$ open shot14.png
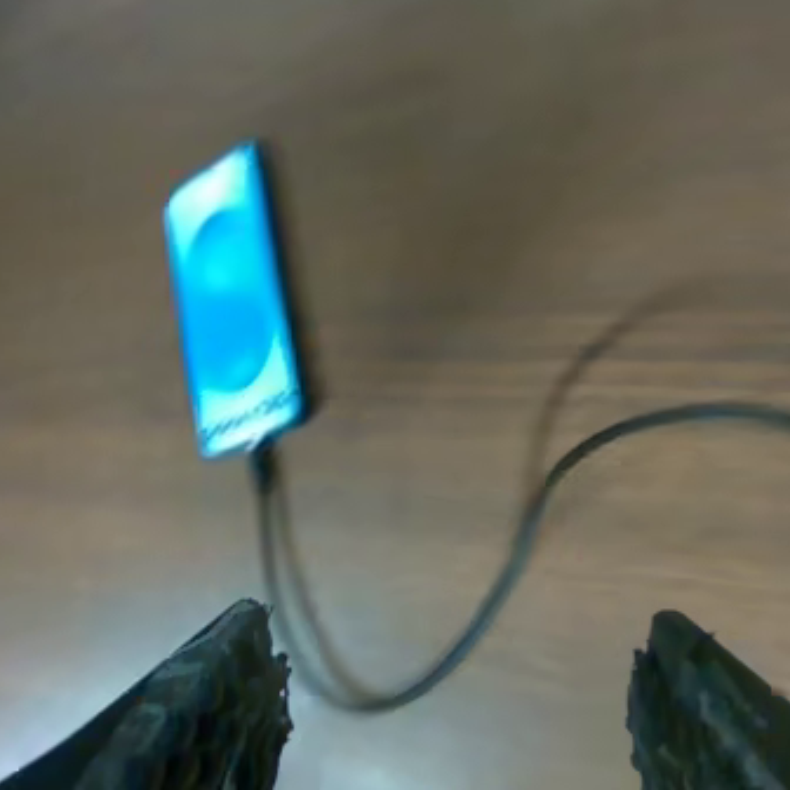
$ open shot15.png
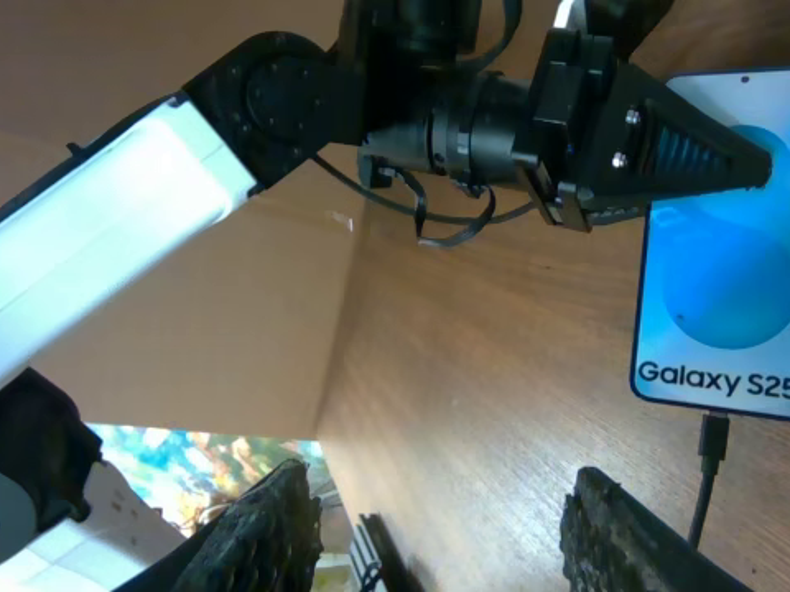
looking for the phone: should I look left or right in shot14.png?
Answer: Left
